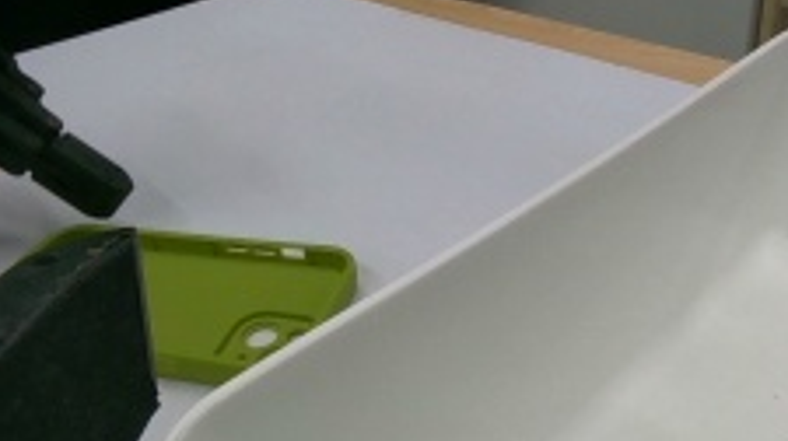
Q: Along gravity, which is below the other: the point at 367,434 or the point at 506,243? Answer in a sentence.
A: It's the point at 367,434.
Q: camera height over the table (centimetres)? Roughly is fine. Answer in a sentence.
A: It's 19 centimetres up.
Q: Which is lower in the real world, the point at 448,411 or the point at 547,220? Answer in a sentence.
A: The point at 448,411 is lower.
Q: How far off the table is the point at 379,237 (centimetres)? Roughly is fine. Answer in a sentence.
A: It's 0 centimetres up.
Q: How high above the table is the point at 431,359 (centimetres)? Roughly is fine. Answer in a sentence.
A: It's 7 centimetres up.
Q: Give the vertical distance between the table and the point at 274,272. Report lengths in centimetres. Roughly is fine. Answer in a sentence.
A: It's 0 centimetres up.
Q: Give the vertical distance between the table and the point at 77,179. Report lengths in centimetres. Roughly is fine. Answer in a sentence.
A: It's 4 centimetres up.
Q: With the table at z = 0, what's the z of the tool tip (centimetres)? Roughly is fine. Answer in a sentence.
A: I'd estimate 13 centimetres.
